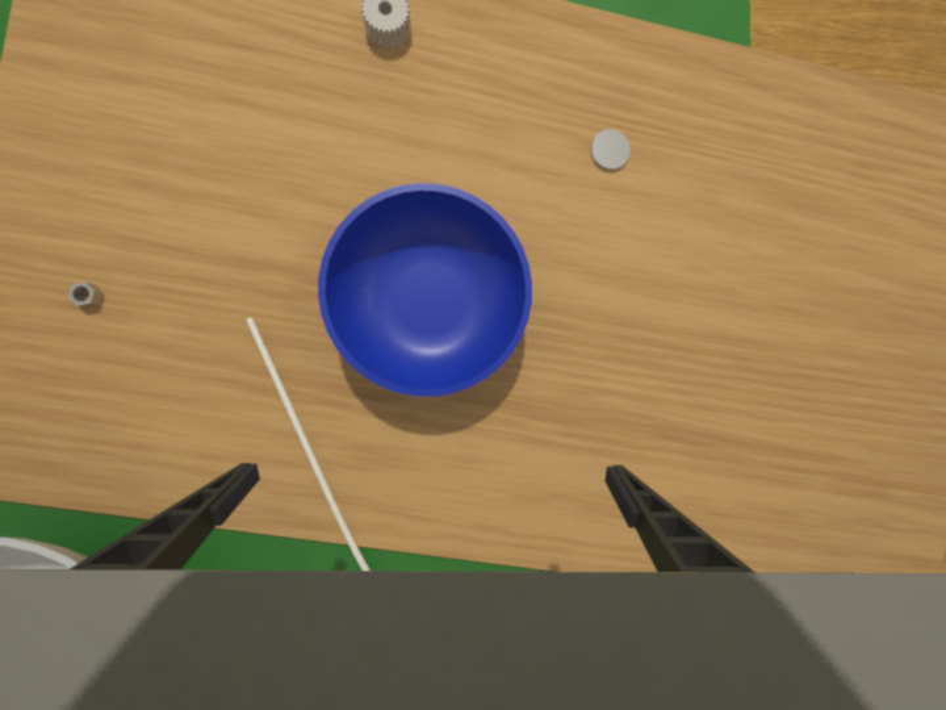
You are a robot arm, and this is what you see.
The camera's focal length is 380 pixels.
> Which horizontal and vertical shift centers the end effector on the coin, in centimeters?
8.1 right, 9.9 up
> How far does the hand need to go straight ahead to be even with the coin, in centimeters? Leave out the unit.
12.8
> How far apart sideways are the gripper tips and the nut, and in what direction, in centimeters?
16.7 left
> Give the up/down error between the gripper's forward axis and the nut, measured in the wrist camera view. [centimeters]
3.4 up
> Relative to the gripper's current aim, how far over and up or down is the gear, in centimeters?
2.8 left, 15.3 up
